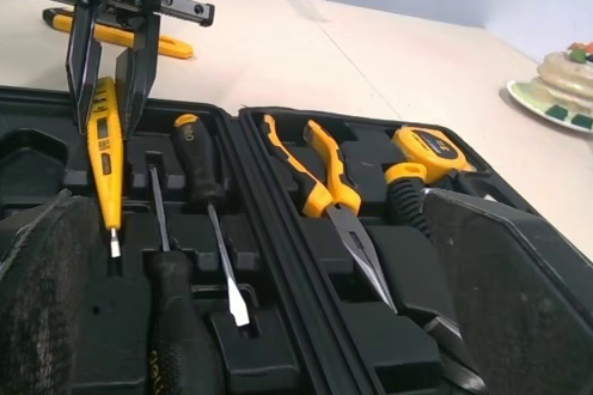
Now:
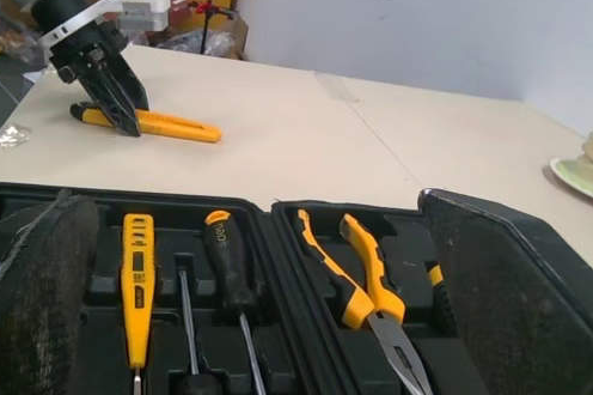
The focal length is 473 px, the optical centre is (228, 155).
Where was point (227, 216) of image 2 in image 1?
[195, 118]
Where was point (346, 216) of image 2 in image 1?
[310, 122]
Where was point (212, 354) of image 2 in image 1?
[182, 237]
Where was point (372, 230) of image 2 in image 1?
[334, 135]
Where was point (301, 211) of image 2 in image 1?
[267, 116]
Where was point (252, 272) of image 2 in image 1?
[220, 169]
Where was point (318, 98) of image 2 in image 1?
[287, 17]
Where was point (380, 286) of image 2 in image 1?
[339, 182]
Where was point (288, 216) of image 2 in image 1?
[255, 120]
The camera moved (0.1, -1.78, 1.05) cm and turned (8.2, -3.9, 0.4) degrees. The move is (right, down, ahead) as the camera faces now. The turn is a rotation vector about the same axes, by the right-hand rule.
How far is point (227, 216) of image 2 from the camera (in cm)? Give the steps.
In image 1: (195, 118)
Lens distortion: small
Corrected for the turn = (195, 118) rotated by (-8.2, 3.9, -0.4) degrees = (227, 186)
Shift in y = 186 - 216 = -30 px
Pixels from centre = 186 - 155 = 31 px
Depth = (focal length * move down - pixels from centre * move ahead) / shift = (473 * (-1.78) - 31 * 1.05) / (-30) = (-841.94 - 32.55) / (-30) = -874.49 / (-30) = 29.1 cm
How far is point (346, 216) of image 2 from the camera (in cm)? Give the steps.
In image 1: (310, 122)
Lens distortion: small
Corrected for the turn = (310, 122) rotated by (-8.2, 3.9, -0.4) degrees = (344, 189)
Shift in y = 189 - 216 = -27 px
Pixels from centre = 189 - 155 = 34 px
Depth = (focal length * move down - pixels from centre * move ahead) / shift = (473 * (-1.78) - 34 * 1.05) / (-27) = (-841.94 - 35.7) / (-27) = -877.64 / (-27) = 32.5 cm
